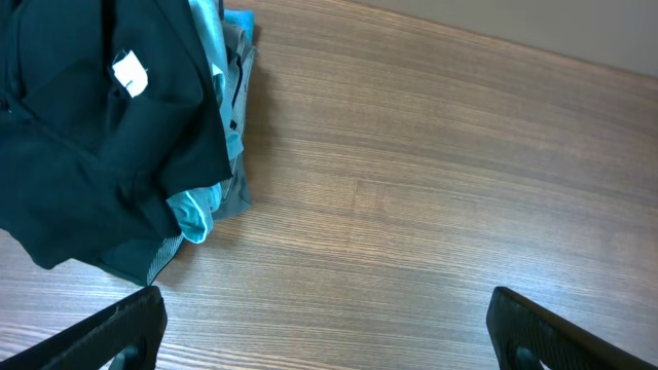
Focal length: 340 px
**Question:** fingertips—the black polo shirt at <93, 154> distance? (Unit: mm)
**Answer:** about 261 mm

**Question:** how much to nudge the hand left or right for the pale blue garment at <200, 210>
(Unit: mm)
**Answer:** 120 mm to the left

**Question:** Need depth of the pale blue garment at <200, 210> from the camera. (Unit: mm)
**Answer:** about 311 mm

